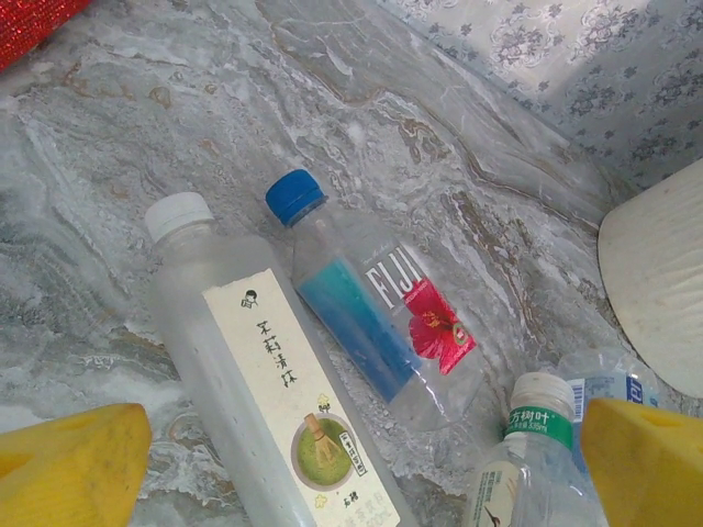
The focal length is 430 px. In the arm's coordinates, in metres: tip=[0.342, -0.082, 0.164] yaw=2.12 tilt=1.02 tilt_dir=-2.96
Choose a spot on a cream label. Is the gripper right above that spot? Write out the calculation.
Cream label: at (254, 384)
Going straight down, the gripper lands at: (234, 451)
Error right in the picture ≈ 0.001 m
Error up in the picture ≈ 0.024 m
Picture right, in the arm's axes = (cos(yaw), sin(yaw)) = (cos(2.12), sin(2.12)) = (-0.522, 0.853)
Picture up, in the arm's axes = (-sin(yaw), cos(yaw)) = (-0.853, -0.522)
Move = error right × picture right + error up × picture up = 0.001 × (-0.522, 0.853) + 0.024 × (-0.853, -0.522) = (-0.021, -0.012) m
Target = tip + move = (0.342, -0.082) + (-0.021, -0.012) = (0.321, -0.094) m
Length of the move = √((-0.021)² + (-0.012)²) = 0.024 m
Lined up (within 0.02 m)? 0.024 ≥ 0.02, so no
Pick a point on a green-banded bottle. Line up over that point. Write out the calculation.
Green-banded bottle: at (527, 462)
Going straight down, the gripper lands at: (234, 451)
Error right in the picture ≈ 0.170 m
Error up in the picture ≈ -0.001 m
Picture right, in the arm's axes = (cos(yaw), sin(yaw)) = (cos(2.12), sin(2.12)) = (-0.522, 0.853)
Picture up, in the arm's axes = (-sin(yaw), cos(yaw)) = (-0.853, -0.522)
Move = error right × picture right + error up × picture up = 0.170 × (-0.522, 0.853) + (-0.001) × (-0.853, -0.522) = (-0.088, 0.146) m
Target = tip + move = (0.342, -0.082) + (-0.088, 0.146) = (0.254, 0.064) m
Length of the move = √((-0.088)² + 0.146²) = 0.170 m
Lined up to begin with (within 0.02 m)? 0.170 ≥ 0.02, so no
